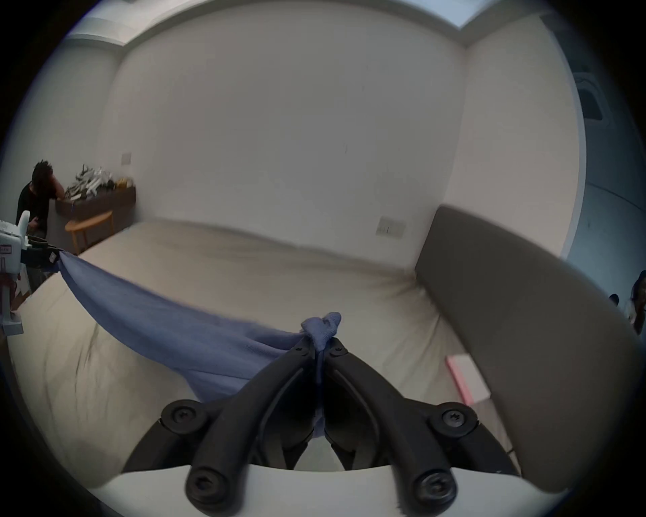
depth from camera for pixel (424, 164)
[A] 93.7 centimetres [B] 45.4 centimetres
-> [A]
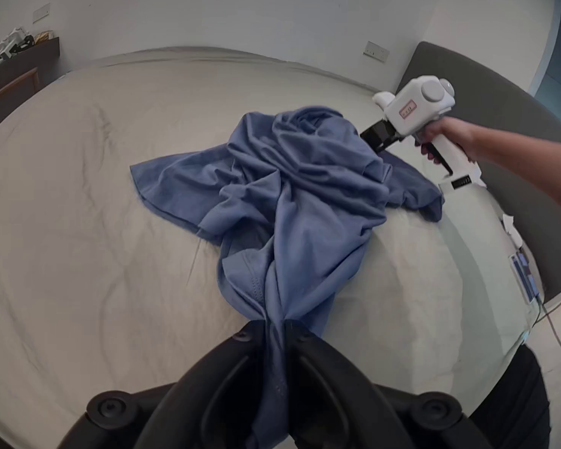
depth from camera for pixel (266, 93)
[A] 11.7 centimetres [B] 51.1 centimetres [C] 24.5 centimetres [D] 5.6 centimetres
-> [B]
